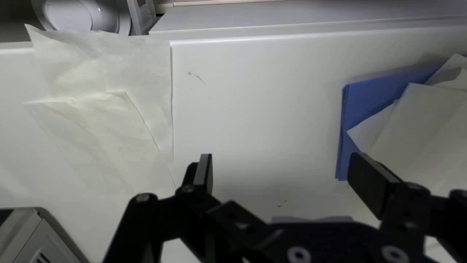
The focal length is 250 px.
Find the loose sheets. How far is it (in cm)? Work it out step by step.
Pixel: (105, 121)
Opposite edges: (27, 109), (171, 110)
Size in the image = √((171 − 27)² + (110 − 109)²) = 144 px
Actual size ≈ 19.2 cm
Depth = focal length × actual size ÷ size in the image = 250 × 19.2 ÷ 144 = 33.3 cm
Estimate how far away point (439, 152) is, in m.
0.381
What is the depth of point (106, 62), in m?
0.294
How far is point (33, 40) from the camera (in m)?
0.279
